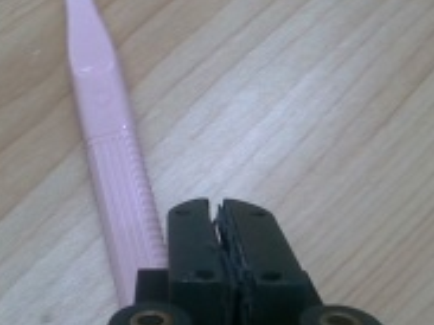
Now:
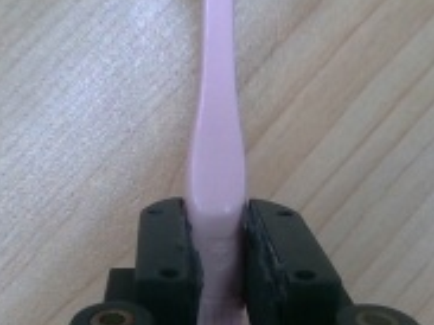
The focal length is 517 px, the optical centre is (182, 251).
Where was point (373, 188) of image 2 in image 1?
[260, 57]
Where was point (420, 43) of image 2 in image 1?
out of view
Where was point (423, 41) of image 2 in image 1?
out of view
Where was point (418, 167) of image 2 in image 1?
[301, 43]
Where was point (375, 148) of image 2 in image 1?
[260, 27]
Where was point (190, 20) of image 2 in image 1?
out of view
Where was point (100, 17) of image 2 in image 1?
out of view
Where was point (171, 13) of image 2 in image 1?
out of view
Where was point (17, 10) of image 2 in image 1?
out of view
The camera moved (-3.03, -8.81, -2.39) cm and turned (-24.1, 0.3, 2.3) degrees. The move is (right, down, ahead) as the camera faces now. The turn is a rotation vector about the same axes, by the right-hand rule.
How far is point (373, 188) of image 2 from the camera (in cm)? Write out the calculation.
Match in image 1: (260, 57)
Lens distortion: small
Without the rotation = (260, 57) rotated by (24.1, -0.3, -2.3) degrees = (266, -264)
Disparity in y = -264 - 188 = -452 px
Pixels from centre = -264 - 251 = -515 px
Depth = (focal length × move down - pixels from centre × move ahead) / disparity = (517 × (-8.81) - (-515) × (-2.39)) / (-452) = (-4554.77 - 1230.85) / (-452) = -5785.62 / (-452) = 12.8 cm
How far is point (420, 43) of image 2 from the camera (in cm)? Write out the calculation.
Match in image 1: out of view, so can't triangulate
Depth by eye ≈ 12.4 cm
